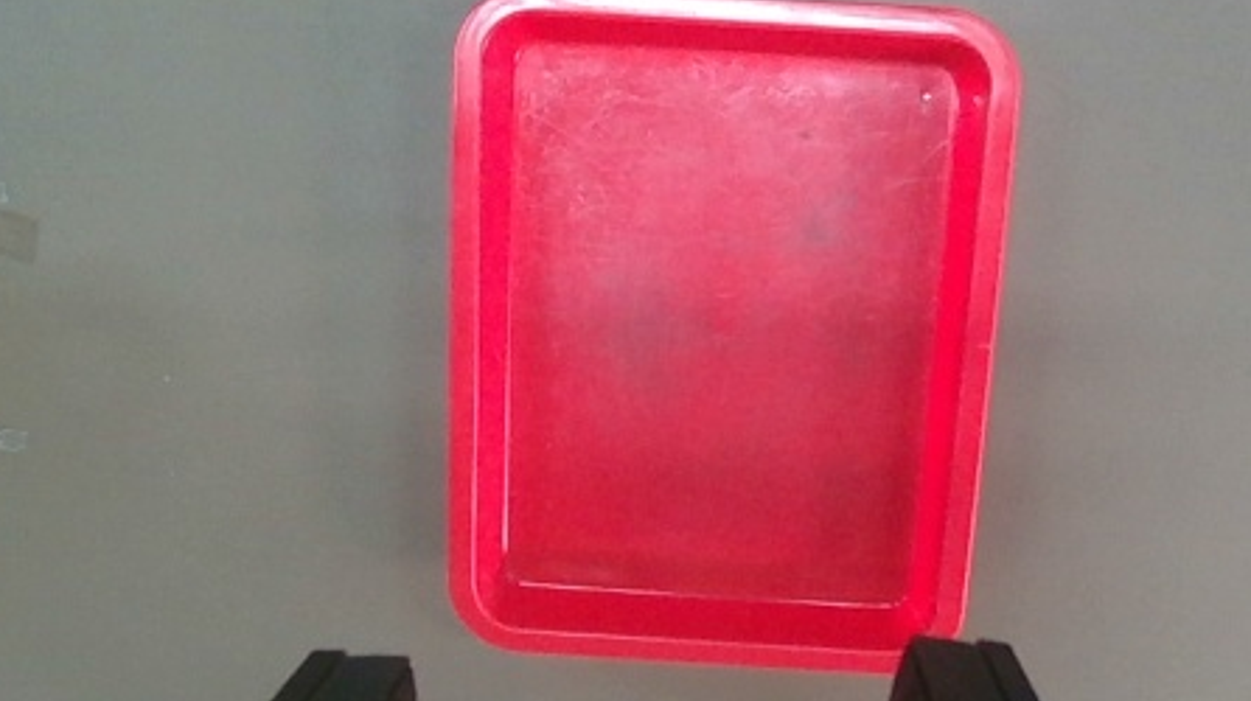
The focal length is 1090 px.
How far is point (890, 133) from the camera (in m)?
0.541
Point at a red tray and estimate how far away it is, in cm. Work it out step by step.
Position in the image: (727, 236)
Edge pixels: (706, 659), (741, 1)
Apparent size = √((741 − 706)² + (659 − 1)²) = 659 px
Physical size ≈ 33.1 cm
Depth = focal length × physical size / apparent size = 1090 × 33.1 / 659 = 54.7 cm
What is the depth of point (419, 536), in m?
0.585
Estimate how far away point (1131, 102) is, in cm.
53.6
